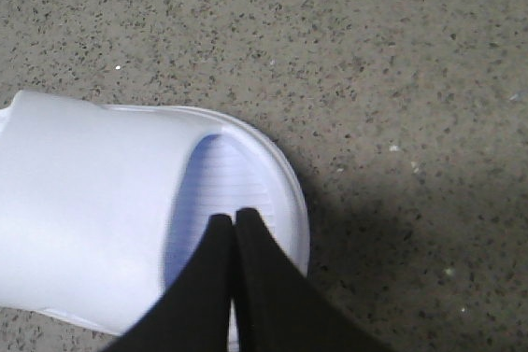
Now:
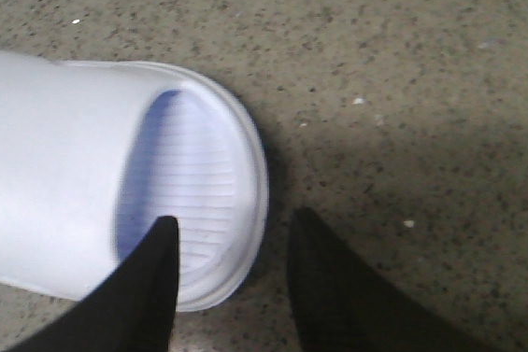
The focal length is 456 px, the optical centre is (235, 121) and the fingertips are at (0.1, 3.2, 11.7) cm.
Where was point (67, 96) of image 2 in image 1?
[117, 139]
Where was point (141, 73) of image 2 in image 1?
[183, 117]
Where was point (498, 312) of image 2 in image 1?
out of view
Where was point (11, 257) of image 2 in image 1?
[64, 290]
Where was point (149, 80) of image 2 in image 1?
[192, 125]
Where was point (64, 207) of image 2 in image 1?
[116, 244]
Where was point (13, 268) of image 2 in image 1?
[65, 301]
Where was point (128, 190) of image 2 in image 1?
[173, 230]
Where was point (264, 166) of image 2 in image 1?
[305, 210]
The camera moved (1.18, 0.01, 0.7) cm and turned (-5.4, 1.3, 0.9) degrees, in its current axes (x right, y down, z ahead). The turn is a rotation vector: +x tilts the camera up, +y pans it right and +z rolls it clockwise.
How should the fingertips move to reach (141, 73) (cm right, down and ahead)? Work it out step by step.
Match in image 1: (183, 117)
Lens distortion: small
Without the rotation = (183, 117) rotated by (5.4, -1.3, -0.9) degrees = (172, 75)
Shift in x = 172 - 141 = 31 px
Pixels from centre = 172 - 235 = -63 px
Depth = (focal length * move right - pixels from centre * move ahead) / shift = (456 * 1.18 - (-63) * 0.7) / 31 = (538.08 - (-44.1)) / 31 = 582.18 / 31 = 18.8 cm
Right of the camera = (x - centre x) * depth / focal length = (141 - 235) * 18.8 / 456 = -3.9 cm
Down from the camera = (y - centre y) * depth / focal length = (73 - 121) * 18.8 / 456 = -2.0 cm
Offset = (right, down, depth) - fingertips = (-3.9, -2.0, 18.8) - (0.1, 3.2, 11.7) = (-4.0, -5.2, 7.1) cm
Between the fingers? no
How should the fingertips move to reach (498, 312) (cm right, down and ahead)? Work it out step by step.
Match in image 1: out of view, so can't triangulate
Depth by eye ≈ 15.3 cm
Right of the camera ≈ 8.7 cm
Down from the camera ≈ 6.3 cm
Offset = (right, down, depth) - fingertips = (8.7, 6.3, 15.3) - (0.1, 3.2, 11.7) = (8.6, 3.1, 3.6) cm
Between the fingers? no
